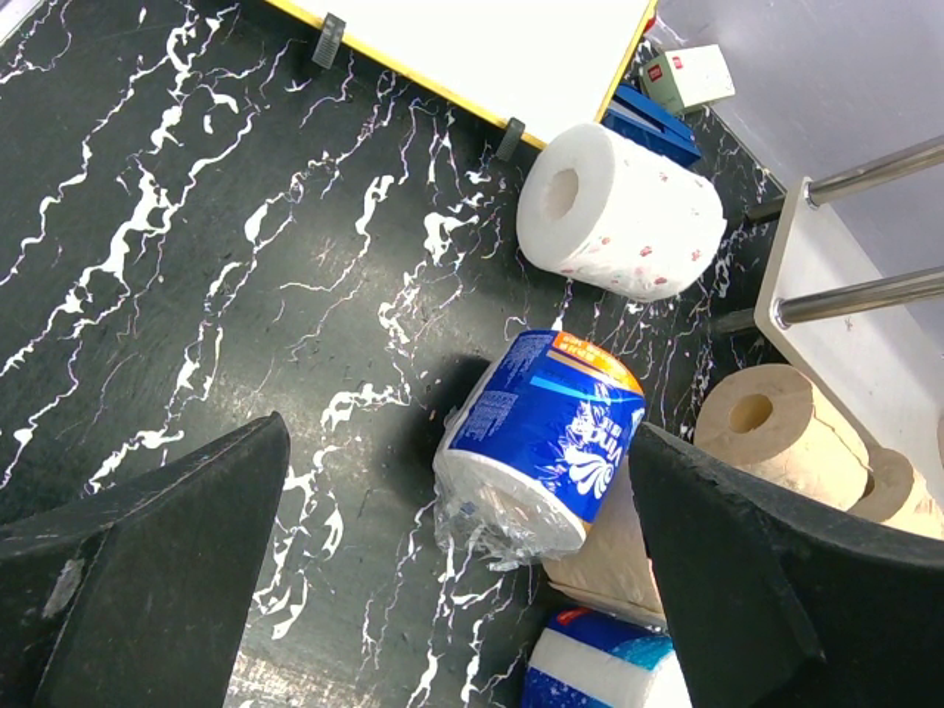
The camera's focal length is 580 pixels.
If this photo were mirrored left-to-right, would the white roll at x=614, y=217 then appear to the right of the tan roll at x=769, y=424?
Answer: yes
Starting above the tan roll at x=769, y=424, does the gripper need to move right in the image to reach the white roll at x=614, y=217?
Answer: no
